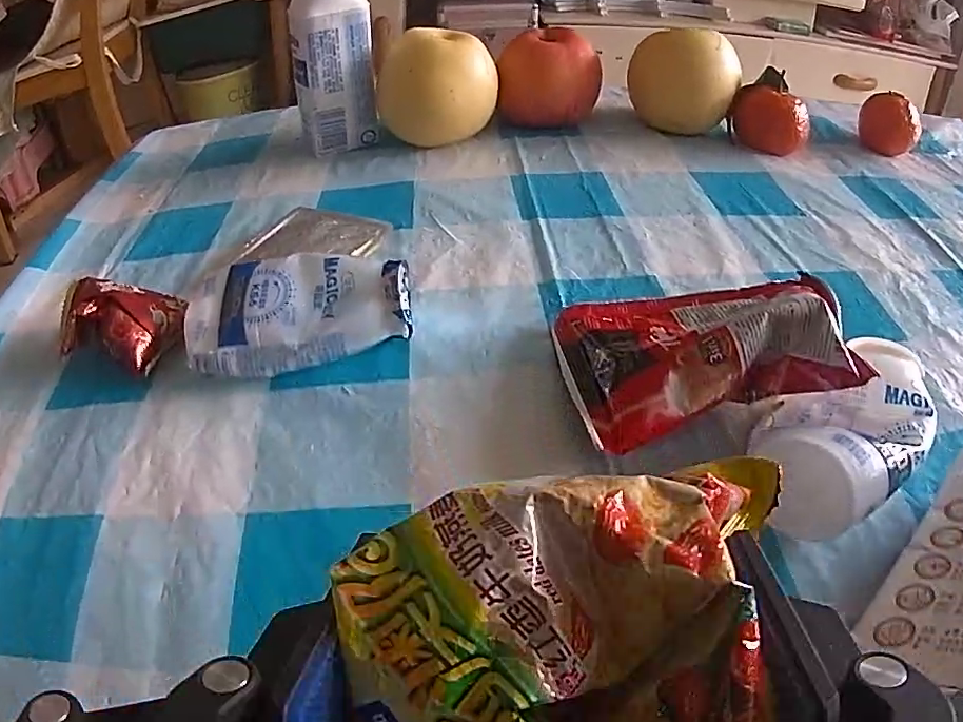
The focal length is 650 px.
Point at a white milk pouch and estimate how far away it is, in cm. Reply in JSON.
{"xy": [262, 319], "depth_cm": 22.7}
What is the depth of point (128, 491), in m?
0.188
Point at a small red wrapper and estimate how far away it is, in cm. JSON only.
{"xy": [134, 325], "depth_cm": 22.3}
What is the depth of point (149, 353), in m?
0.225
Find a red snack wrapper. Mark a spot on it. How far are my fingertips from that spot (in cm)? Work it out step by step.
Where the fingertips would meet: pixel (561, 551), depth ≈ 13.1 cm
Red snack wrapper: pixel (643, 367), depth ≈ 21.3 cm
Forward = object depth - fingertip depth = 21.3 - 13.1 = 8.2 cm
Right of the fingertips ≈ 2.7 cm
Down from the fingertips ≈ -4.0 cm
Straight-line distance = sqrt(forward^2 + right^2 + down^2) = sqrt(8.2^2 + 2.7^2 + (-4.0)^2) = 9.5 cm
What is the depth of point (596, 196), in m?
0.351
